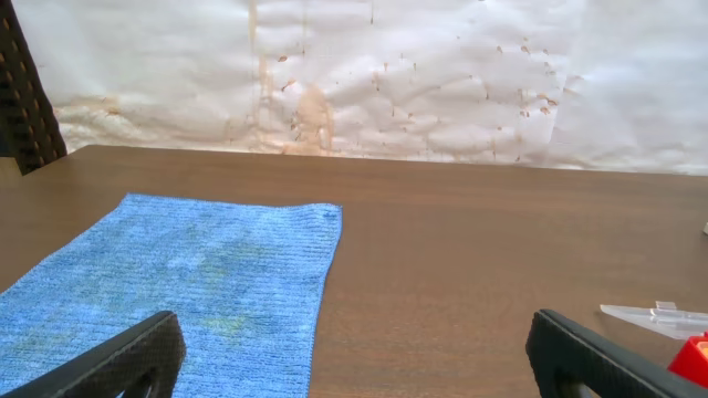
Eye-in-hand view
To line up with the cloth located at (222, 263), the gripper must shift left.
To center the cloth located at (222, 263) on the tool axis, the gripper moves 5.7 inches to the left and 5.9 inches down.
